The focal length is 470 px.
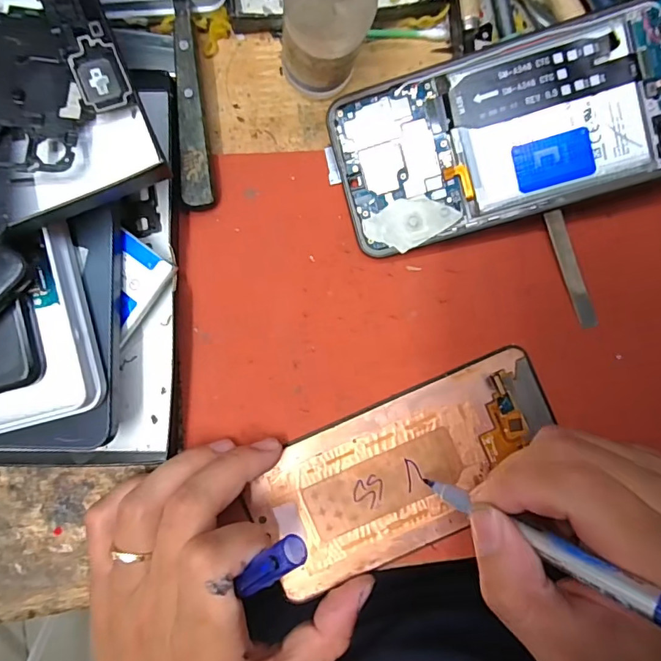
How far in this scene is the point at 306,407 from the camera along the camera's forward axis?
9.19 inches

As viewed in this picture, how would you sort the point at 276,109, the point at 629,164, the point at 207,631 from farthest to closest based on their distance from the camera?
1. the point at 276,109
2. the point at 629,164
3. the point at 207,631

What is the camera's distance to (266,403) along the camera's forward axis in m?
0.23

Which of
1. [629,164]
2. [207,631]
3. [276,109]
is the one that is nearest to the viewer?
[207,631]

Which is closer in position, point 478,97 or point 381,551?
point 478,97

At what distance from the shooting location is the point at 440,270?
0.24 metres

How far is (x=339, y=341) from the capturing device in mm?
235

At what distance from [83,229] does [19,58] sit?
0.222ft

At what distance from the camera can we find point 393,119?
0.719 ft

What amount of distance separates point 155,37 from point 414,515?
0.875ft

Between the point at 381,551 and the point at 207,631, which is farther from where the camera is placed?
the point at 381,551

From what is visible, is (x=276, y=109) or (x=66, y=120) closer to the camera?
(x=66, y=120)

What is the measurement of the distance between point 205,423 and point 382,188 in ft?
0.47

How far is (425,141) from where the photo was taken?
0.22 m

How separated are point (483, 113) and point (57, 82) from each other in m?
0.18

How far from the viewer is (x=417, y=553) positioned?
0.780 feet

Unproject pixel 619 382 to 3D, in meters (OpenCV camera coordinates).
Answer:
(0.145, 0.026, 0.242)

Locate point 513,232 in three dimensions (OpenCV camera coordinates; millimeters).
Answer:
(90, -48, 236)

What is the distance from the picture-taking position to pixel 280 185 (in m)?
0.23

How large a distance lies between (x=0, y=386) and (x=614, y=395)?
0.29 meters

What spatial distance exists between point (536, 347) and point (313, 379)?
0.369ft

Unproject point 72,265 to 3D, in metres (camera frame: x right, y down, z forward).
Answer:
(-0.110, -0.028, 0.200)

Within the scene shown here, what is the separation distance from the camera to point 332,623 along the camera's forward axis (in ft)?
0.72
